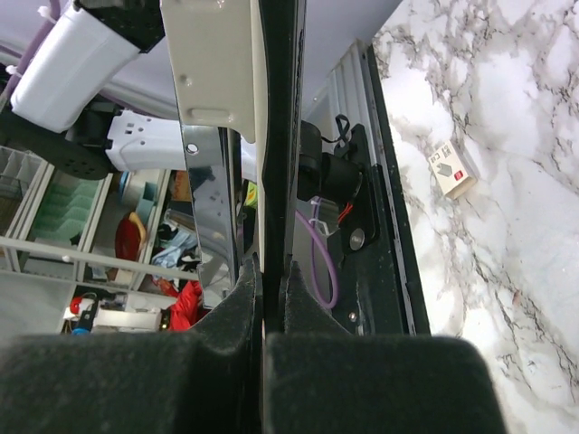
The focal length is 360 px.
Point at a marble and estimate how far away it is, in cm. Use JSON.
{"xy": [479, 72], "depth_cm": 37.0}
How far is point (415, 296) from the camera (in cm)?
37.8
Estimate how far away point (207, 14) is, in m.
0.09
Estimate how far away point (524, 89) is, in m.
0.32
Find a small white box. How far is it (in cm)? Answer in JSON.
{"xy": [455, 178], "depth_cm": 34.6}
